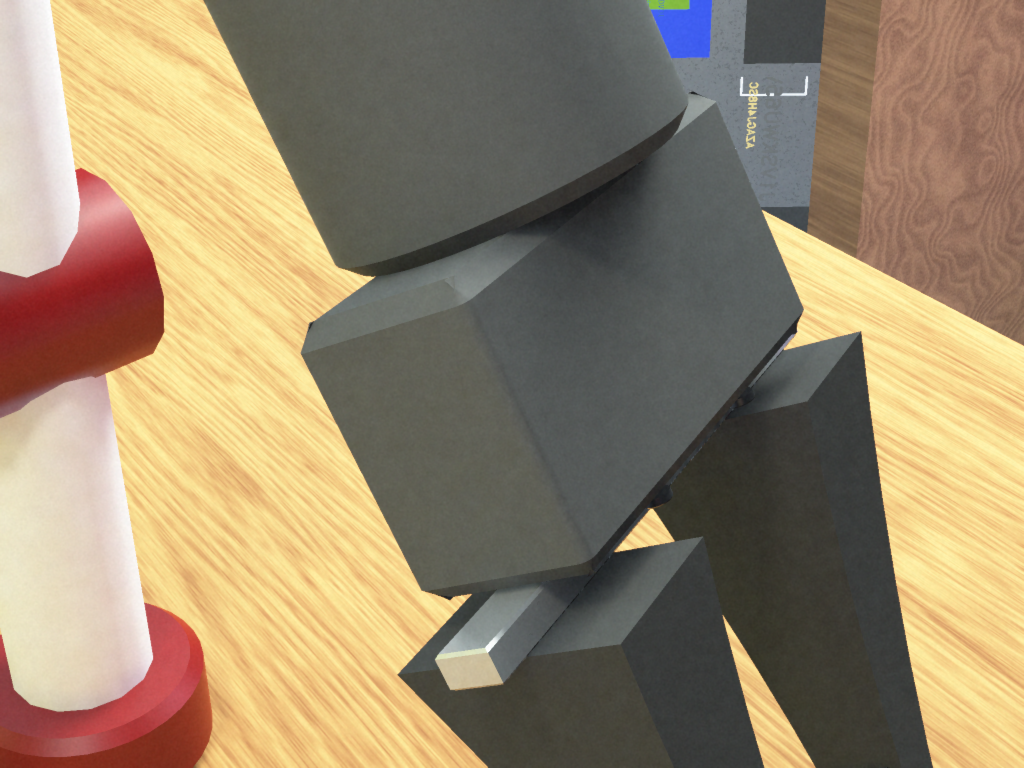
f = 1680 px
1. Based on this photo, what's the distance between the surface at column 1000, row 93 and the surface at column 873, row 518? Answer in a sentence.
That's roughly 1542 millimeters.
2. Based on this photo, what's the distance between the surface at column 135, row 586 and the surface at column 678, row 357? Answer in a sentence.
That's roughly 315 millimeters.
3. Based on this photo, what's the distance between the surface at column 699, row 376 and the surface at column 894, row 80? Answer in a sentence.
That's roughly 1452 millimeters.
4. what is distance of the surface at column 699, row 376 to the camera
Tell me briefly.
264 millimeters, roughly.
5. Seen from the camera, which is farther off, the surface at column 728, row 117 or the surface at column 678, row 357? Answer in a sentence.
The surface at column 728, row 117 is farther.
